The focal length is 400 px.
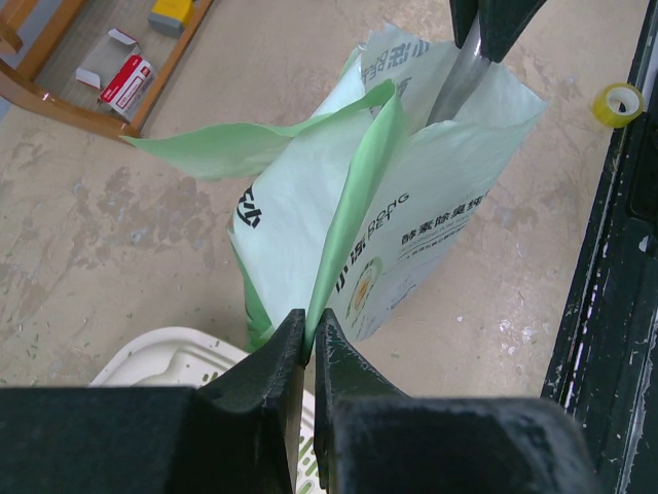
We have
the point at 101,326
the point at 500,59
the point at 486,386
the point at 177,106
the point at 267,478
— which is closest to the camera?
the point at 267,478

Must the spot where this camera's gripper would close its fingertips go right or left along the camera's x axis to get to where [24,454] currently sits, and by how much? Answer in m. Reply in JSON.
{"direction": "left", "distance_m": 0.016}

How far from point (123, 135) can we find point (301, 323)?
0.43m

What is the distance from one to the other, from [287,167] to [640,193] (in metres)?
0.43

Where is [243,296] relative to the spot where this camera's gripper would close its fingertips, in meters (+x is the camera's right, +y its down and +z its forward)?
(-0.090, 0.025, 0.282)

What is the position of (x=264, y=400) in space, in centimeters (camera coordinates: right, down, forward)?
(-1.2, 2.6, 6.9)

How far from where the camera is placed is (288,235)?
0.617 ft

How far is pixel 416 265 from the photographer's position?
0.29 m

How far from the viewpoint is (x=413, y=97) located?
0.25 m

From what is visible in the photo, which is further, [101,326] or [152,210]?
[152,210]

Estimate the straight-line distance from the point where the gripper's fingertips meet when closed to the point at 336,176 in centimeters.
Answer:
6.5

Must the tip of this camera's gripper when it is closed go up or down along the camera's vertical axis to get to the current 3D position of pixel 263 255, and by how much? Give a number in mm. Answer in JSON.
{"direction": "up", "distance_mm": 22}

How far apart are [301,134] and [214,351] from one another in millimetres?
223

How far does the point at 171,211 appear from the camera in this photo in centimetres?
45.8

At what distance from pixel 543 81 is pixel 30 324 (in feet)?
2.14

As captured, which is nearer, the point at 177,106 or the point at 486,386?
the point at 486,386

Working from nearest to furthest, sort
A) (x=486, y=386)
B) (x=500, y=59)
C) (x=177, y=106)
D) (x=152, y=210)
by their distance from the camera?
(x=500, y=59), (x=486, y=386), (x=152, y=210), (x=177, y=106)

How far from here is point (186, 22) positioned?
1.649 ft

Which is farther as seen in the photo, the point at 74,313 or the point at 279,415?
the point at 74,313

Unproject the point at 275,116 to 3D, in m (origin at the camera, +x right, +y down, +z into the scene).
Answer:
(-0.071, -0.161, 0.481)

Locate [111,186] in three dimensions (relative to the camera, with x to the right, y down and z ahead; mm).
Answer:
(-264, -75, 470)

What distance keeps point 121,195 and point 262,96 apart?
0.20 metres

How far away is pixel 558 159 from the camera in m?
0.45

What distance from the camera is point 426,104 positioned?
254 mm

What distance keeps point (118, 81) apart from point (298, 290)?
414mm

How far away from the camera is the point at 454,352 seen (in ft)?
1.34

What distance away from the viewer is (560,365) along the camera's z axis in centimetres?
39.8
